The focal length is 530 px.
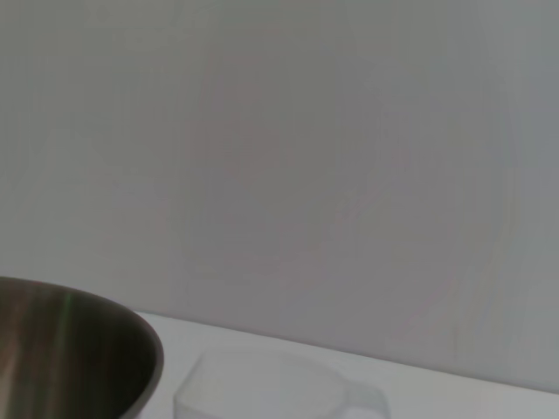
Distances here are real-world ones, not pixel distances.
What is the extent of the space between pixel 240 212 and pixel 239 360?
0.13m

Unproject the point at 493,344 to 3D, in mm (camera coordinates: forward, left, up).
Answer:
(429, -167, -107)

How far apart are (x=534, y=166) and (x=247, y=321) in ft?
0.91

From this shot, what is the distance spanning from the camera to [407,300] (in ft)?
1.45

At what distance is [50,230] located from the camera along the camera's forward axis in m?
0.54

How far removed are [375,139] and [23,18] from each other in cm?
34.2

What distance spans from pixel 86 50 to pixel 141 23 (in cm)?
6.2

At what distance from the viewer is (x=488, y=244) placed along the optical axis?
41.1cm

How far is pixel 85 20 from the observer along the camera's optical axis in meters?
0.47

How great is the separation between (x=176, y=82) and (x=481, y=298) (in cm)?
31.1

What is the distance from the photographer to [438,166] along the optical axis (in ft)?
1.34

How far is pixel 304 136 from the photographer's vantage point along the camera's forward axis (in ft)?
1.43

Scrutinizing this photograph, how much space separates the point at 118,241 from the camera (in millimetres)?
518

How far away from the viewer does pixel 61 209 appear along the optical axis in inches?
20.79

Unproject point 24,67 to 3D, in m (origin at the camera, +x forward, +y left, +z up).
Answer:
(0.502, 0.245, 0.135)

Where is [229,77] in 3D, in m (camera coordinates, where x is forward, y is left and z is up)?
(0.444, 0.047, 0.112)

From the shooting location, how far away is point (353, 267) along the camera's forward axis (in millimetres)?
451

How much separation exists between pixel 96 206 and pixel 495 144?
362mm
